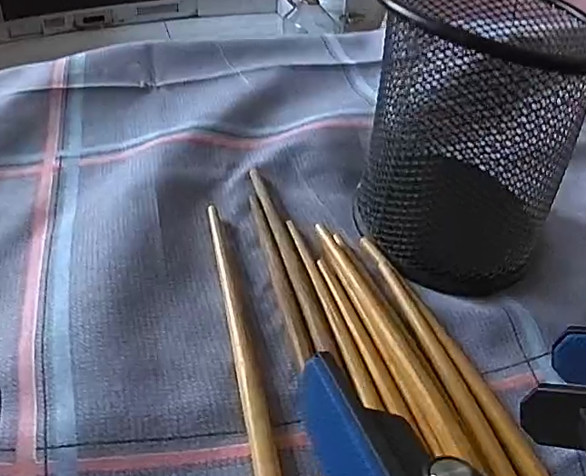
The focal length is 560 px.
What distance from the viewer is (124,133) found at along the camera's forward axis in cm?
24.8

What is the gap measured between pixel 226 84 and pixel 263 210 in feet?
0.320

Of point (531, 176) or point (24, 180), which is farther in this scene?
point (24, 180)

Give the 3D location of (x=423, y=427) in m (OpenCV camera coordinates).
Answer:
(0.040, 0.053, 0.152)

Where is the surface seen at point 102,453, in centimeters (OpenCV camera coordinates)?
(-4.8, 5.8, 13.5)

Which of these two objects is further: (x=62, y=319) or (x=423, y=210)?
(x=423, y=210)

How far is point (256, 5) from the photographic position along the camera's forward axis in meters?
2.226

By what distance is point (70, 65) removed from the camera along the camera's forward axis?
277 mm

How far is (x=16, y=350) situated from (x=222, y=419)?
0.221 feet

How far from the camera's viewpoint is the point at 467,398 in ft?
0.519

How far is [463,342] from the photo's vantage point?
17.9 cm

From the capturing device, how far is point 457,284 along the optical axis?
0.201 meters

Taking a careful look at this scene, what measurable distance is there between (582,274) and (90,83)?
25.1cm

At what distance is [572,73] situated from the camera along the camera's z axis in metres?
0.148

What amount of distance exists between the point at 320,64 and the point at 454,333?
0.603ft

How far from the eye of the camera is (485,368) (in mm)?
172

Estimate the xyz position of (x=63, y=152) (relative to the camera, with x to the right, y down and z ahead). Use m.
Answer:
(-0.102, -0.039, 0.233)

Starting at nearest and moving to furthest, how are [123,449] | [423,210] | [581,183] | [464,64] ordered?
[123,449]
[464,64]
[423,210]
[581,183]

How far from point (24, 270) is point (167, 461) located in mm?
90

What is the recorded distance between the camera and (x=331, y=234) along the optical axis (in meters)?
0.209

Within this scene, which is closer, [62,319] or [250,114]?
[62,319]

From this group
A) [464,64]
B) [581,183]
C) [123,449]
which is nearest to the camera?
[123,449]

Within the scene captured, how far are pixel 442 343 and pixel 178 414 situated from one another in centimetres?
8.5
